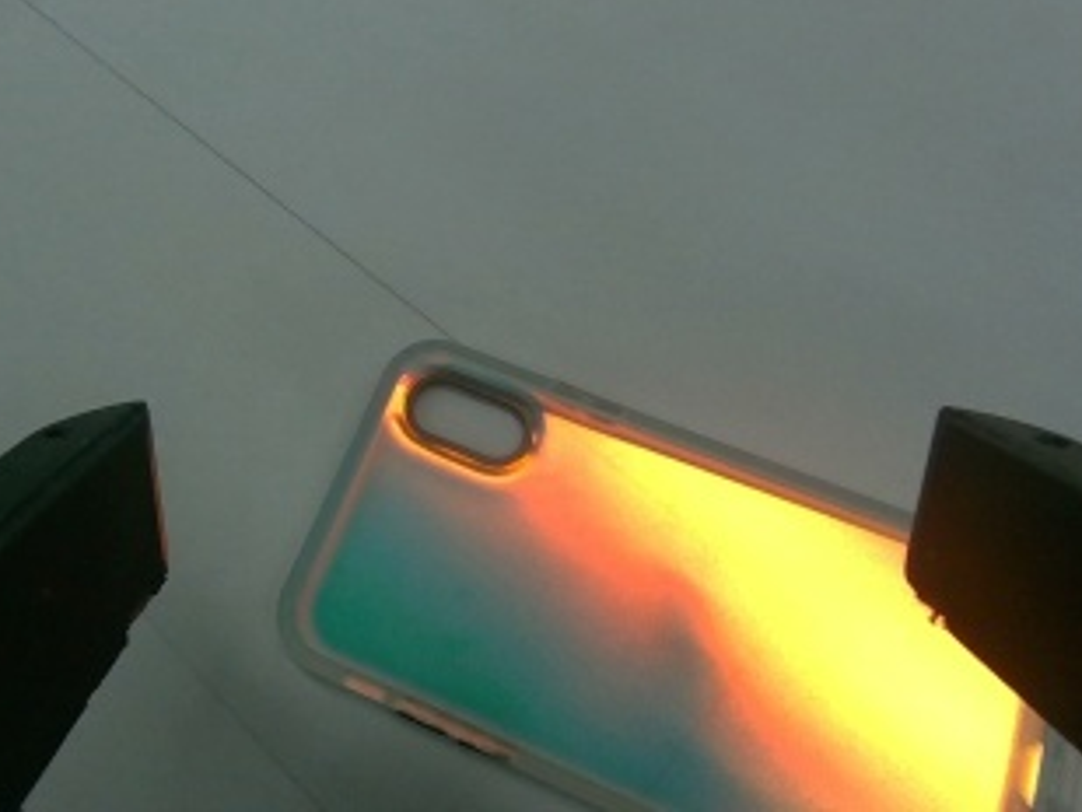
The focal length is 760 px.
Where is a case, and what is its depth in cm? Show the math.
Location: (667, 617)
Endpoints: (325, 500), (1056, 774)
Size in the image = √((1056 - 325)² + (774 - 500)²) = 781 px
Physical size ≈ 15.3 cm
Depth = focal length · physical size / size in the image = 760 · 15.3 / 781 = 14.9 cm
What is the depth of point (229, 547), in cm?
17.0
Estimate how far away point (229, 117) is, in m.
0.210
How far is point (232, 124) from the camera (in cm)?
20.9
